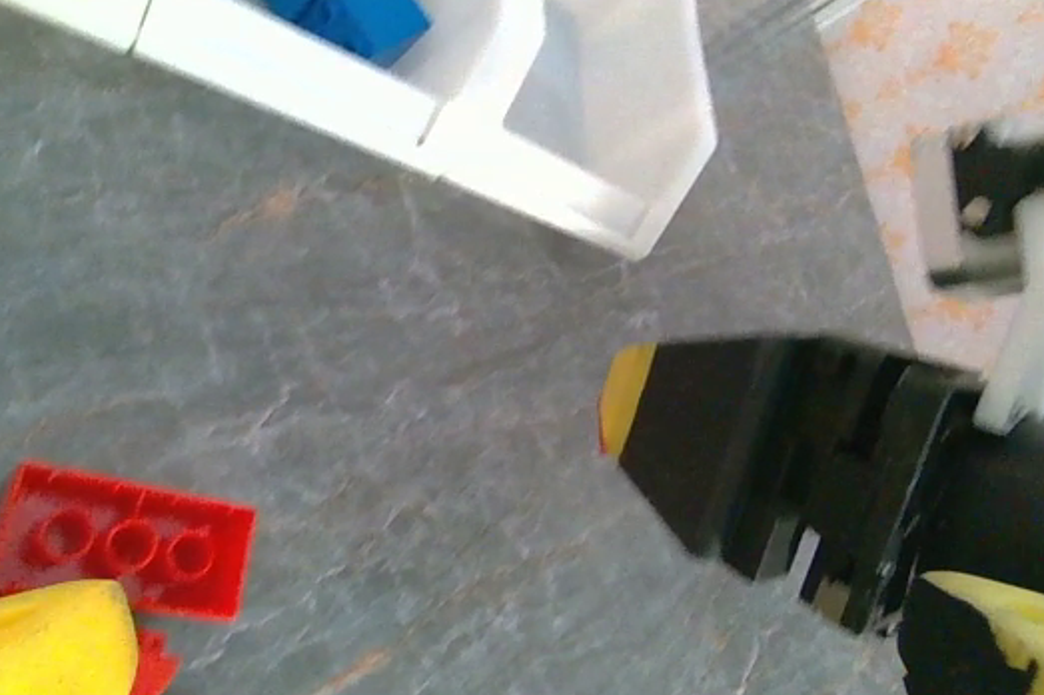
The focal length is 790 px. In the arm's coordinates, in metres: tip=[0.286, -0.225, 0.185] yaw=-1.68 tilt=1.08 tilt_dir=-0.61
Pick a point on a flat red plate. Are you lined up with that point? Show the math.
Flat red plate: pixel (116, 540)
Going straight down, the gripper lands at: (93, 661)
Gap right in the image: about -0.004 m
Gap up in the image: about 0.029 m
Image right, in the arm's axes = (cos(yaw), sin(yaw)) = (cos(-1.68), sin(-1.68)) = (-0.109, -0.994)
Image up, in the arm's axes = (-sin(yaw), cos(yaw)) = (0.994, -0.109)
Move = gap right * image right + gap up * image up = -0.004 * (-0.109, -0.994) + 0.029 * (0.994, -0.109) = (0.029, 0.001) m
Target = tip + move = (0.286, -0.225) + (0.029, 0.001) = (0.315, -0.224) m
Length of the move = sqrt(0.029^2 + 0.001^2) = 0.029 m
Lined up (within 0.02 m)? 0.029 >= 0.02, so no
